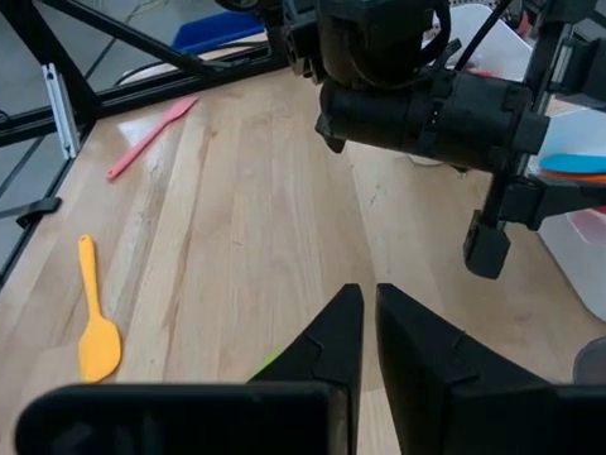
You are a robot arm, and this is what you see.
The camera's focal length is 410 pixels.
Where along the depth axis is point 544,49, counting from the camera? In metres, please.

The depth is 0.219 m.

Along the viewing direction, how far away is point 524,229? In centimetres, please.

35.1 cm, roughly.

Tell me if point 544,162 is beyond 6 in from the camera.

Yes.

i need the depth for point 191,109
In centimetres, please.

68.6 cm, roughly.

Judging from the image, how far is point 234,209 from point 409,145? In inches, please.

approx 10.6 in

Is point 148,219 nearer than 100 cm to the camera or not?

Yes.

